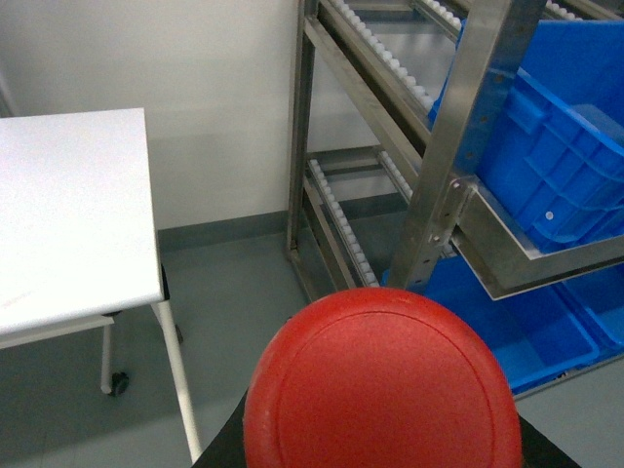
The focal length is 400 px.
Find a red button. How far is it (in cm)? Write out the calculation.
Location: (382, 386)
Opposite edges: (252, 377), (505, 377)
Size in pixels = 505 − 252 = 253 px
Actual size ≈ 4.3 cm
Depth = focal length × actual size ÷ size in pixels = 400 × 4.3 ÷ 253 = 6.8 cm
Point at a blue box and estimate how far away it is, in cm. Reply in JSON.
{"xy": [561, 147], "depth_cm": 45.0}
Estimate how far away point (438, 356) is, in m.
0.066
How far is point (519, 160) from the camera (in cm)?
50.8
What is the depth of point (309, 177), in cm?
137.4
